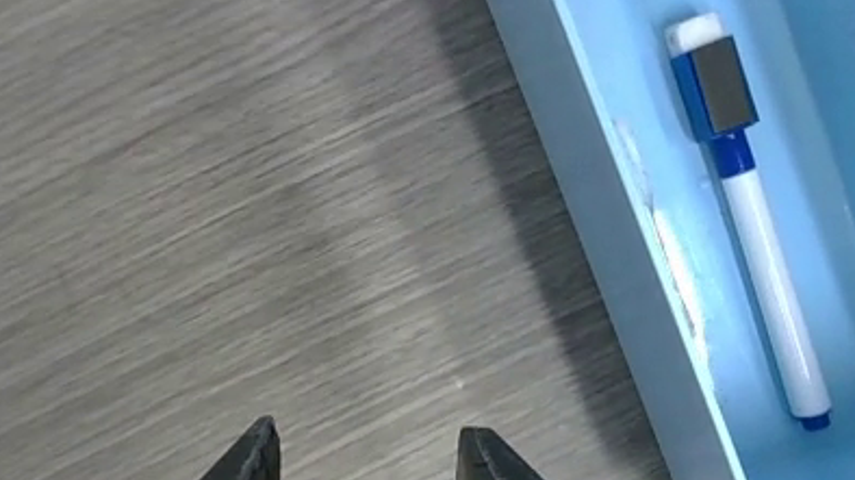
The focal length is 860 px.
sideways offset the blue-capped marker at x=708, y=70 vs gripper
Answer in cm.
8.1 cm right

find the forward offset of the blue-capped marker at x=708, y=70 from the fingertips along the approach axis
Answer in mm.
100 mm

